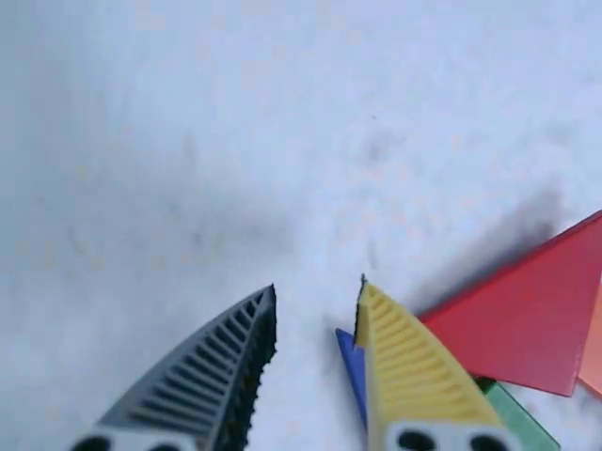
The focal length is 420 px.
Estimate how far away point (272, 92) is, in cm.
15.2
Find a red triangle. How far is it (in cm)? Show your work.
Pixel: (527, 329)
Edges: (510, 264), (576, 378)
Size in the image = √((576 - 510)² + (378 - 264)²) = 132 px
Real size ≈ 4.4 cm
Distance = focal length · real size / size in the image = 420 · 4.4 / 132 = 14.0 cm
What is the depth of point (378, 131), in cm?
15.5
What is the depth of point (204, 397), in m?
0.09
